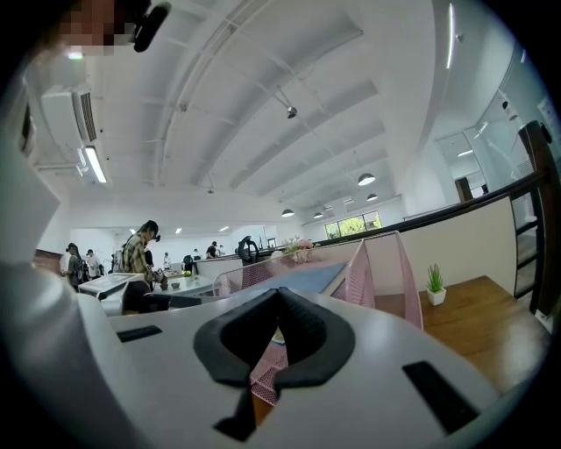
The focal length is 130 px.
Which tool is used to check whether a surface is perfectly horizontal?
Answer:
A spirit level.
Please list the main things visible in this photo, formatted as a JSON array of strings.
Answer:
["black gripper jaws", "people", "tables", "pink mesh panels", "potted plant", "pendant lamps", "ceiling beams", "windows", "black railing", "wall-mounted air conditioner"]
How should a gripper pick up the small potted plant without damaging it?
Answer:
It should grasp the pot gently by its sides, keep it upright and avoid squeezing the leaves.
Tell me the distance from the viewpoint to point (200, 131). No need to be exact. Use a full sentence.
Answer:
By my estimate, point (200, 131) is 226 cm from the camera.
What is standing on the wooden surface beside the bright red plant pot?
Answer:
The plant pot is white, not red.
